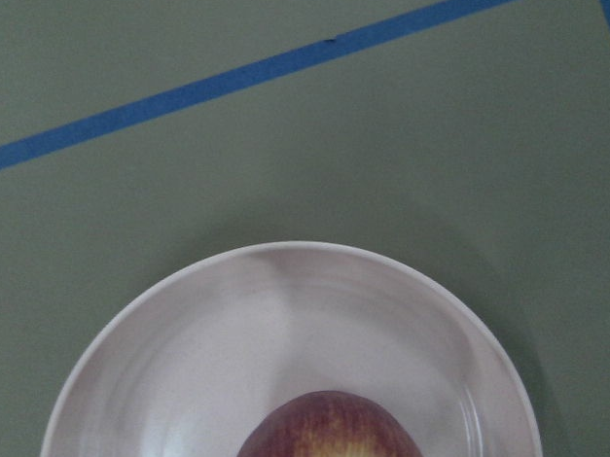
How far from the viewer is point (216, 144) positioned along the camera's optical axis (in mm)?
204

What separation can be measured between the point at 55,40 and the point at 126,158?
6.2 cm

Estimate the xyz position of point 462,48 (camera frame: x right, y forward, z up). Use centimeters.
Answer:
(7.3, 20.8, 8.3)

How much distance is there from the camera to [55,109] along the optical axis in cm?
20.1

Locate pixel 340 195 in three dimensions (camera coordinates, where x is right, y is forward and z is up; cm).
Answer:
(1.6, 20.5, 1.5)

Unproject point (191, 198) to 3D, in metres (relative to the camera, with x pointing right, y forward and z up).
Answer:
(-0.051, 0.203, 0.013)

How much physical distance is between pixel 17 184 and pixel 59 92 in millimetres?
45

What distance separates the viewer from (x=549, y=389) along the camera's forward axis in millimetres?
208

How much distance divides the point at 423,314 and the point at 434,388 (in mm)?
34

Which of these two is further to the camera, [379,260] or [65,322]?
[65,322]

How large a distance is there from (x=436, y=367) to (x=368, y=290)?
0.045 m

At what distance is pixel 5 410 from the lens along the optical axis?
199 millimetres

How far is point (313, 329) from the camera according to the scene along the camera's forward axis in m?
0.196

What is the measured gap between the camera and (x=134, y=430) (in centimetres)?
19.4

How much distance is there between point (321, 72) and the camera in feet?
0.675

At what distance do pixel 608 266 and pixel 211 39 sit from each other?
8.31 inches

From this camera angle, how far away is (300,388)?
0.197 metres

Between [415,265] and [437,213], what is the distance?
2.6 cm

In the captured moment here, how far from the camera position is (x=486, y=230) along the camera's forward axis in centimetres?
20.7

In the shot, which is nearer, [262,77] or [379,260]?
[379,260]

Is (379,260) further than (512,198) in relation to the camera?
No
